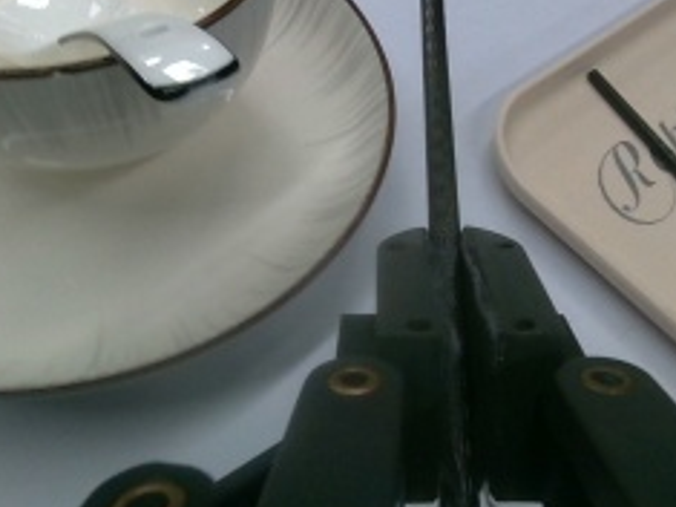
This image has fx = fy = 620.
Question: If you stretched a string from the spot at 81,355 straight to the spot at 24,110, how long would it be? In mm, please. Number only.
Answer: 62

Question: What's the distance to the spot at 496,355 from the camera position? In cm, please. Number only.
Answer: 7.6

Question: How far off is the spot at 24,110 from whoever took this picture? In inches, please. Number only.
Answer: 5.4

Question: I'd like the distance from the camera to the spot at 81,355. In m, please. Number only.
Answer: 0.163

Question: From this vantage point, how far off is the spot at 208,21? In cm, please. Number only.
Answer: 14.0

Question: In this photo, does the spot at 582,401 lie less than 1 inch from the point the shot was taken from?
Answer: Nope

